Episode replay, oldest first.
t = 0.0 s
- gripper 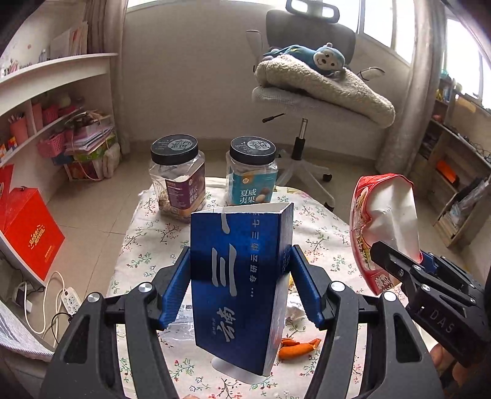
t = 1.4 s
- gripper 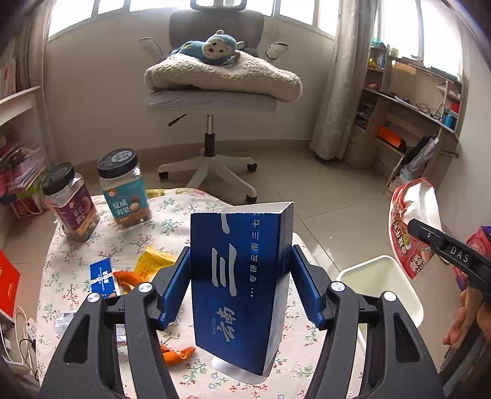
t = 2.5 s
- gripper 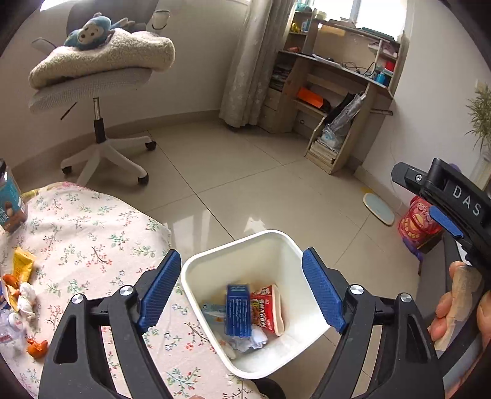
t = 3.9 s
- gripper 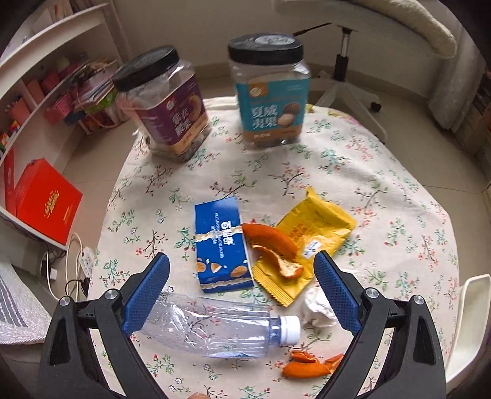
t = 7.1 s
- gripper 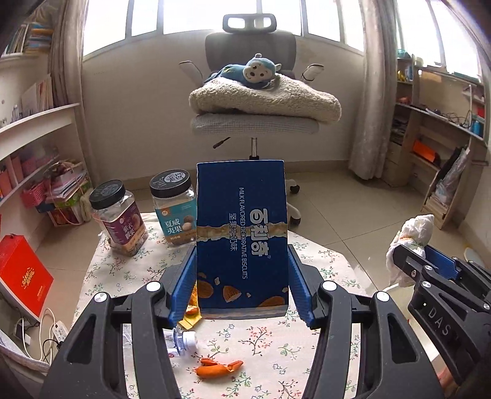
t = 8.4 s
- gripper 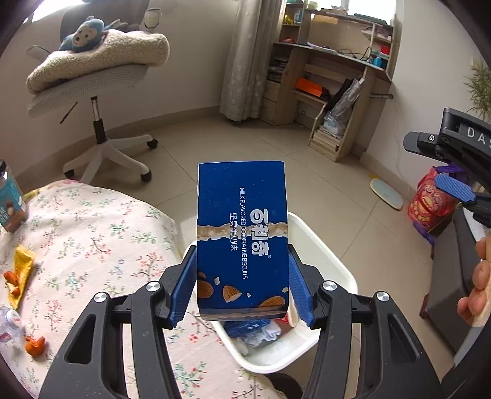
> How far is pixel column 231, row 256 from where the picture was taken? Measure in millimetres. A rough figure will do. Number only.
104
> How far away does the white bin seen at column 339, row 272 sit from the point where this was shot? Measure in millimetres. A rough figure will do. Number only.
274
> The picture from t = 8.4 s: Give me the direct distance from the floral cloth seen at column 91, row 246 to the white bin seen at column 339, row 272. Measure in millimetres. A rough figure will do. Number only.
420
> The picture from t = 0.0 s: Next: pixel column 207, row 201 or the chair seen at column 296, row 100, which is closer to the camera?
pixel column 207, row 201
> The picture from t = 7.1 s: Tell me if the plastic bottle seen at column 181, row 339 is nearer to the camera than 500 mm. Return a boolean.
true
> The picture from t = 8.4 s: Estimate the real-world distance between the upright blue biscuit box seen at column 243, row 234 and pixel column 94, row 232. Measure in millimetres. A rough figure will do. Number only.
304
